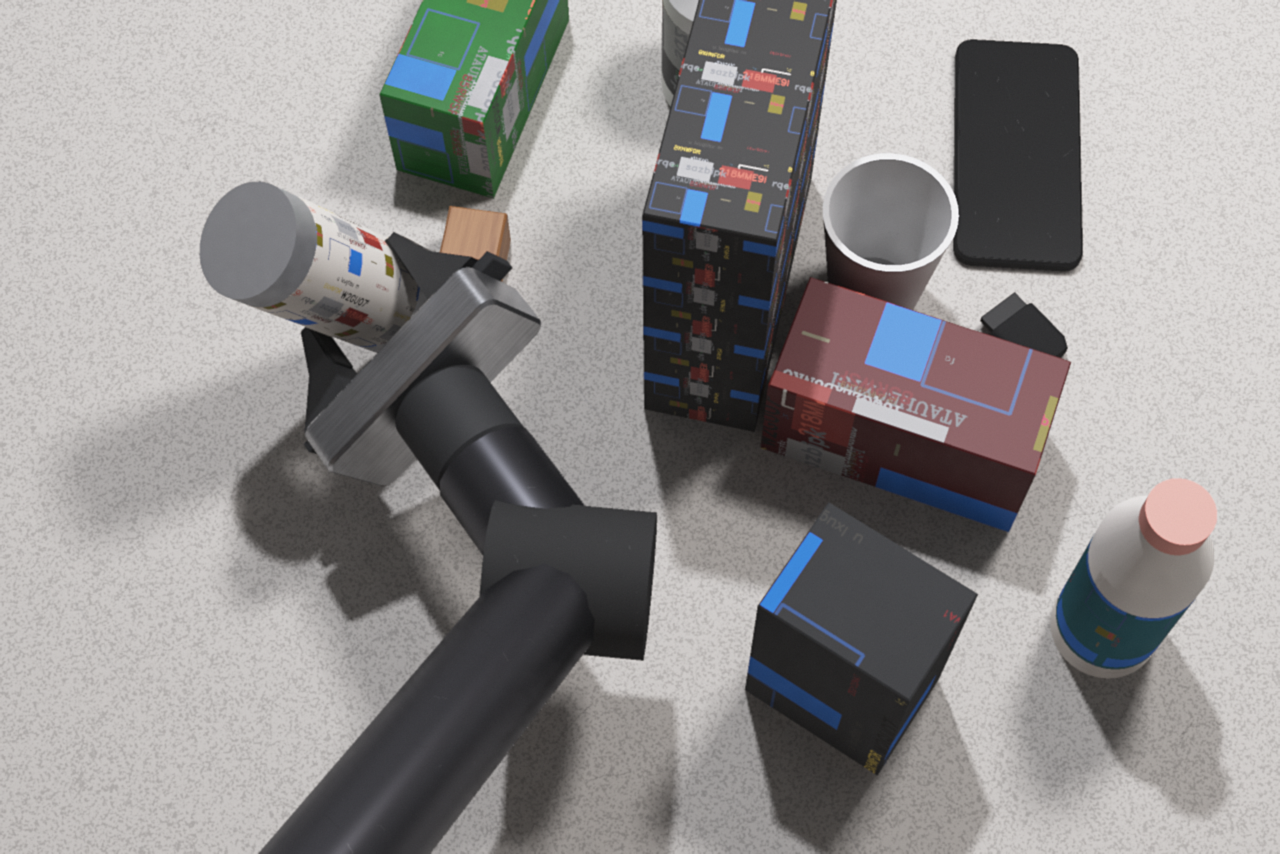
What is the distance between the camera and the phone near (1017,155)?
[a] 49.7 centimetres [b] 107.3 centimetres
b

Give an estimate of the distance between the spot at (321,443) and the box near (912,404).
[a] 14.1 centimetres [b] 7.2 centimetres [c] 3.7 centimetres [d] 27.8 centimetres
d

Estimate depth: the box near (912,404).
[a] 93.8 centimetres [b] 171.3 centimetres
a

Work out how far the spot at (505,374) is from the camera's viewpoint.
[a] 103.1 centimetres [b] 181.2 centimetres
a

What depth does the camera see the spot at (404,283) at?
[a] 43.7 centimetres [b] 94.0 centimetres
b

